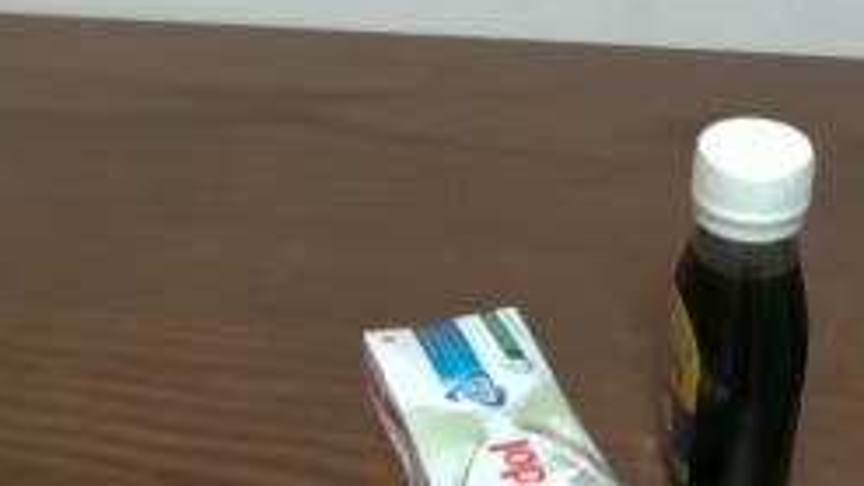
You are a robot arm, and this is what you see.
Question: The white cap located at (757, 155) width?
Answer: 3 cm.

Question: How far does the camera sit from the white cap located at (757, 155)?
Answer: 28 cm.

